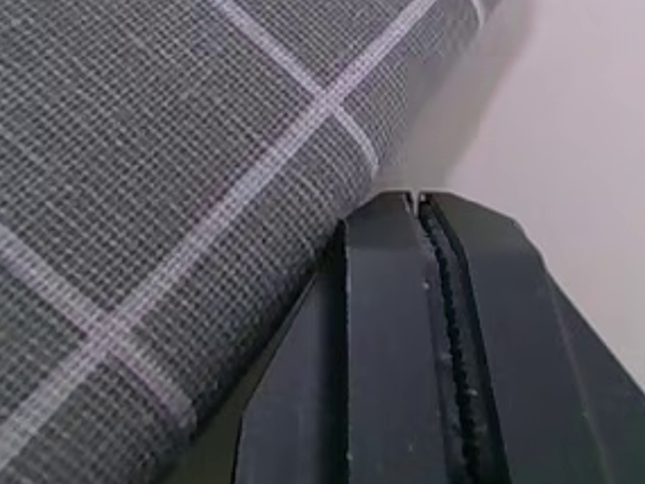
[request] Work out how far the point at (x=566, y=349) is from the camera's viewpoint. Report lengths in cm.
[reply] about 6.7 cm
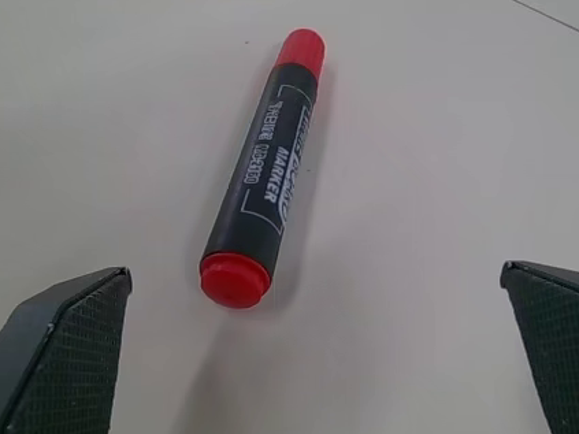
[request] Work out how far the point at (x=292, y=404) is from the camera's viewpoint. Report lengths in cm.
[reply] about 12.7 cm
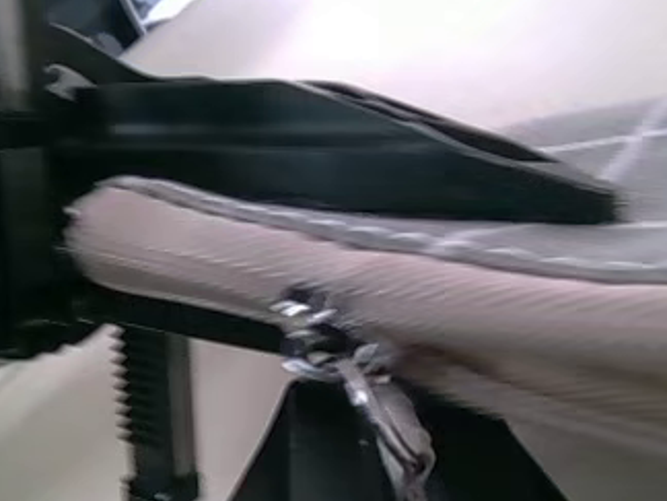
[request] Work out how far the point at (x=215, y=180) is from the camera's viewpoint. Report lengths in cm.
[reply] about 10.0 cm
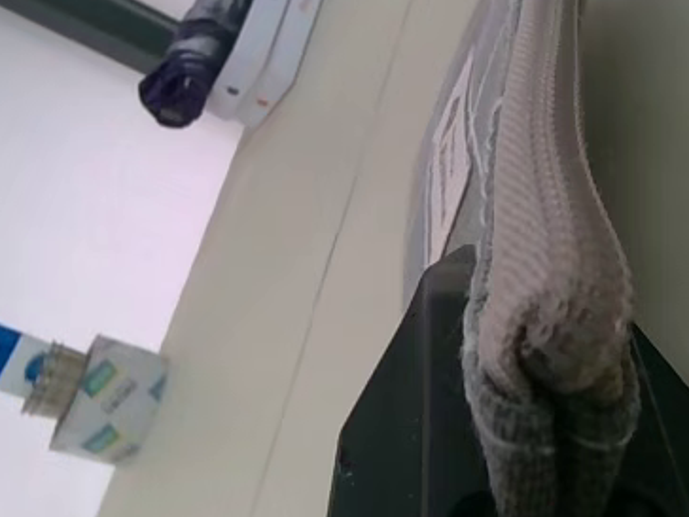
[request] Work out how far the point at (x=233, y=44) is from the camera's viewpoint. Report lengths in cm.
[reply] about 59.5 cm
